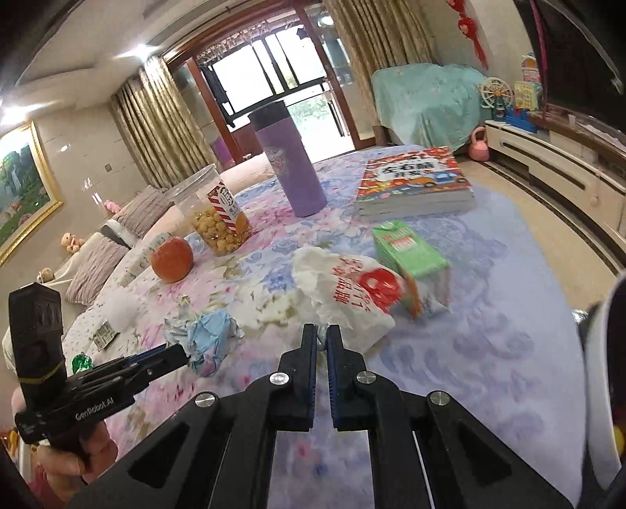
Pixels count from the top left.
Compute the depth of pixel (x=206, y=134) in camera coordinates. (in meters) 2.122 meters
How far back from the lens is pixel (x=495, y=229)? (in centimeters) 21.3 centimeters
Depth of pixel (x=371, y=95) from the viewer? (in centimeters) 179.7 centimeters
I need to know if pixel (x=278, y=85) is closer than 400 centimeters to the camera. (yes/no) yes
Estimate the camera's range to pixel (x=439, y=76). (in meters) 1.217 meters
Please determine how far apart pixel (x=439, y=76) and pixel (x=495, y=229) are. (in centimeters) 186.6 centimeters
